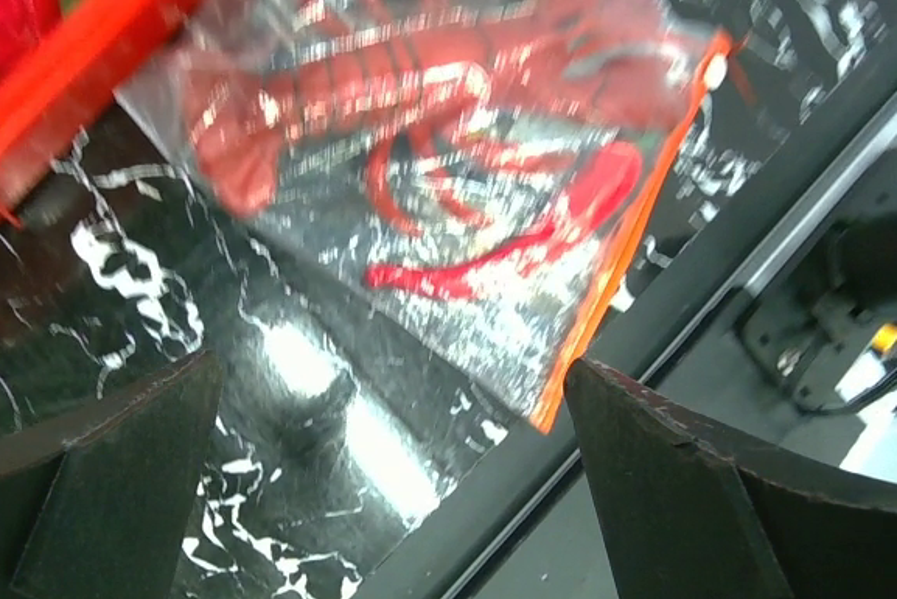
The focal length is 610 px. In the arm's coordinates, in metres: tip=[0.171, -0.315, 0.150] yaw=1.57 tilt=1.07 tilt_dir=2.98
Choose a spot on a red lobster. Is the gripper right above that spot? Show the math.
Red lobster: at (588, 52)
Spot straight below the gripper: (310, 391)
Gap right in the image ~ 0.149 m
Gap up in the image ~ 0.193 m
Image right, in the arm's axes = (cos(yaw), sin(yaw)) = (cos(1.57), sin(1.57)) = (0.001, 1.000)
Image up, in the arm's axes = (-sin(yaw), cos(yaw)) = (-1.000, 0.001)
Move = gap right * image right + gap up * image up = 0.149 * (0.001, 1.000) + 0.193 * (-1.000, 0.001) = (-0.193, 0.149) m
Target = tip + move = (0.171, -0.315) + (-0.193, 0.149) = (-0.022, -0.166) m
Length of the move = sqrt((-0.193)**2 + 0.149**2) = 0.244 m
Lined up (within 0.02 m)? 0.244 >= 0.02, so no
